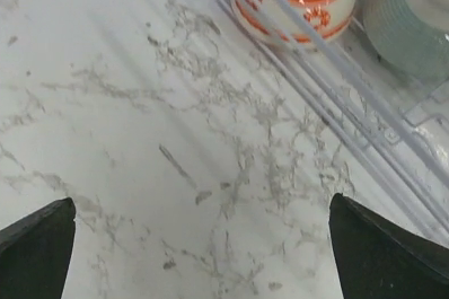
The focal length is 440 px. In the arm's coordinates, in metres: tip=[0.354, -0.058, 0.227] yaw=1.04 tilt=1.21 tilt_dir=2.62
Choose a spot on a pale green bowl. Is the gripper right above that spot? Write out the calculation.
Pale green bowl: pixel (431, 54)
Where the gripper would land: (207, 263)
Gap right in the picture ~ 0.184 m
Gap up in the picture ~ 0.161 m
Picture right, in the arm's axes = (cos(yaw), sin(yaw)) = (cos(1.04), sin(1.04)) = (0.506, 0.862)
Picture up, in the arm's axes = (-sin(yaw), cos(yaw)) = (-0.862, 0.506)
Move = gap right * picture right + gap up * picture up = 0.184 * (0.506, 0.862) + 0.161 * (-0.862, 0.506) = (-0.046, 0.240) m
Target = tip + move = (0.354, -0.058) + (-0.046, 0.240) = (0.308, 0.182) m
Length of the move = sqrt((-0.046)**2 + 0.240**2) = 0.244 m
Lined up (within 0.02 m)? 0.244 >= 0.02, so no
